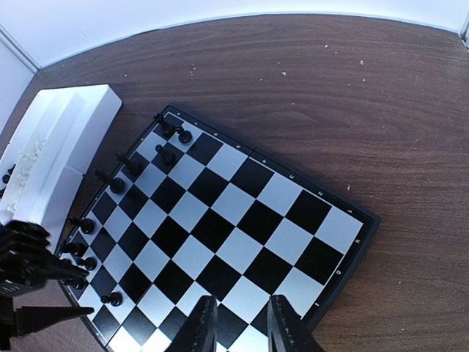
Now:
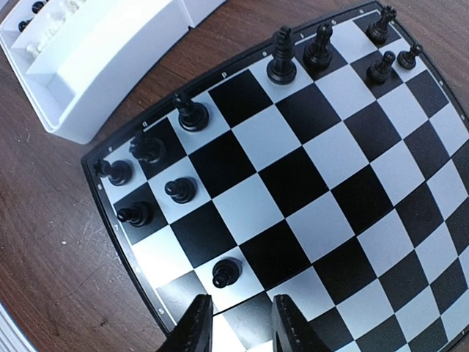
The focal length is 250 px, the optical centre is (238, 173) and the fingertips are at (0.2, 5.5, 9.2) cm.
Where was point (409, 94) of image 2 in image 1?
[189, 158]
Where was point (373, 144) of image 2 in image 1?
[168, 203]
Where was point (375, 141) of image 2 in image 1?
[169, 200]
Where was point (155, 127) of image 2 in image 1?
[75, 237]
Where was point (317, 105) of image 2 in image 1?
[136, 196]
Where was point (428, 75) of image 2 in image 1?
[204, 136]
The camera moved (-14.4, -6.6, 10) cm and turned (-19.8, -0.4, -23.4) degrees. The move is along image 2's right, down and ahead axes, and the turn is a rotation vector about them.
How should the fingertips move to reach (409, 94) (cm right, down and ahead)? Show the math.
In image 1: (189, 158)
Lens distortion: too large to triangulate
Estimated depth ~ 14.2 cm
Right of the camera ~ 12.2 cm
Down from the camera ~ -5.7 cm
Offset = (right, down, depth) - fingertips = (12.2, -5.7, 14.2) - (0.2, 5.5, 9.2) = (12.0, -11.2, 5.0) cm
Between the fingers? no
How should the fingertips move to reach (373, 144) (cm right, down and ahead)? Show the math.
In image 1: (168, 203)
Lens distortion: too large to triangulate
Estimated depth ~ 14.1 cm
Right of the camera ~ 8.5 cm
Down from the camera ~ -1.8 cm
Offset = (right, down, depth) - fingertips = (8.5, -1.8, 14.1) - (0.2, 5.5, 9.2) = (8.3, -7.3, 4.9) cm
Between the fingers? no
